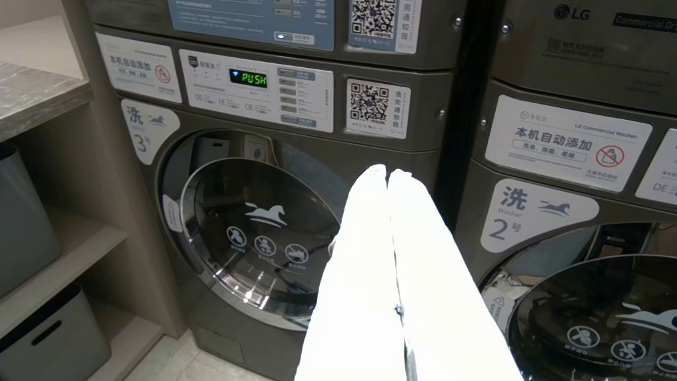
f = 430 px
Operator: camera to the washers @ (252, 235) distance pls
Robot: 38.7 inches
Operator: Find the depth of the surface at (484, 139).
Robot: 26.0 inches
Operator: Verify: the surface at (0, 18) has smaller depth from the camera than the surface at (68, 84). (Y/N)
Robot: N
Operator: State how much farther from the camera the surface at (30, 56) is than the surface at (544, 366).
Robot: 7.0 inches
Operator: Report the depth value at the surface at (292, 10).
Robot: 25.4 inches
